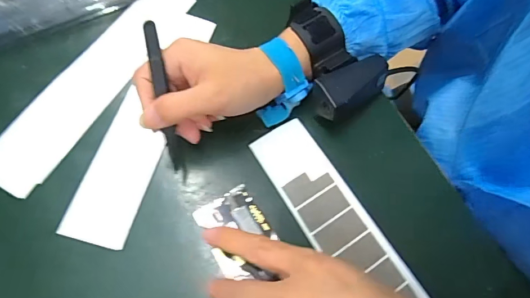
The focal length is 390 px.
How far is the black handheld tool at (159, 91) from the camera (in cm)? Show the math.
Edge pixels: (145, 21), (183, 183)
Real size across the view ≈ 12.2 cm
Apparent size = √((183 - 145)² + (183 - 21)²) = 166 px
Depth = focal length · real size / apparent size = 390 · 12.2 / 166 = 28.7 cm
